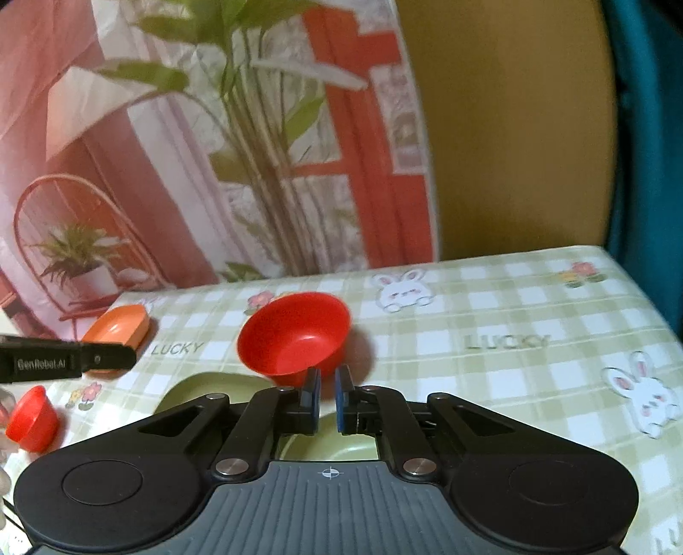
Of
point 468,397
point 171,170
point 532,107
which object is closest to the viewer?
point 468,397

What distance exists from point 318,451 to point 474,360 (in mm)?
175

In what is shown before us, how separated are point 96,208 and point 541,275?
0.75 meters

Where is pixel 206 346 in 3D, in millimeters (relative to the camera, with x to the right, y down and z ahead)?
(-166, 64, 403)

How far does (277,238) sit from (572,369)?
0.45m

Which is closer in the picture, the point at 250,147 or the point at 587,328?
the point at 587,328

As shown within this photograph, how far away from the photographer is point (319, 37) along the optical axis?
295 mm

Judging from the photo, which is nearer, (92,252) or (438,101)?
(438,101)

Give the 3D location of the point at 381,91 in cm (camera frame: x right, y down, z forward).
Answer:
(6.4, -26.1, 33.7)

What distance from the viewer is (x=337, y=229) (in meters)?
0.48

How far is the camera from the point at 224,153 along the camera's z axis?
16.28 inches

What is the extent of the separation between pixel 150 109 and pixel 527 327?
0.57 meters

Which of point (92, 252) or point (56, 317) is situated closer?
point (92, 252)

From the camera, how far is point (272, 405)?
3.29 inches

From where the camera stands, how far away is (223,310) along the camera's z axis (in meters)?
0.47

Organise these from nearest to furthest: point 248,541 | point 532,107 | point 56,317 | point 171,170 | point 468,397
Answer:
point 248,541 < point 468,397 < point 532,107 < point 171,170 < point 56,317

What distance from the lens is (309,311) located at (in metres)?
0.36

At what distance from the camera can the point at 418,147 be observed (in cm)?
37.9

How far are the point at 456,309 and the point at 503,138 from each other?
25.5 cm

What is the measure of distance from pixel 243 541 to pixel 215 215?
516mm

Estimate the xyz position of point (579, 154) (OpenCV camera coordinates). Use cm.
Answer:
(36.1, -21.0, 32.2)

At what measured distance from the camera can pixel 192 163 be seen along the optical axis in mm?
425

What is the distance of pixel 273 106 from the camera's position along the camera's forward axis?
36.2 cm
